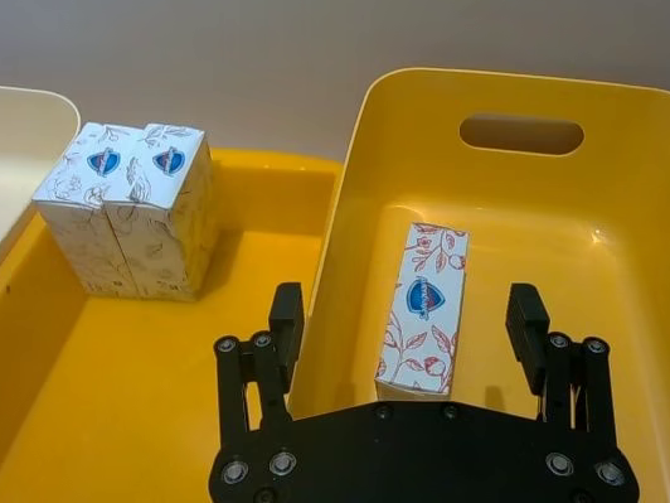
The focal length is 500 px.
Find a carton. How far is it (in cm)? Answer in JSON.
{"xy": [67, 199], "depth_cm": 24.8}
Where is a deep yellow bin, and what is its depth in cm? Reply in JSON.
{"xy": [641, 228], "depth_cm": 33.5}
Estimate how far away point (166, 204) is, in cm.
24.9
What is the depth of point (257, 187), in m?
0.324
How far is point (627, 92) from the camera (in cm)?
29.6
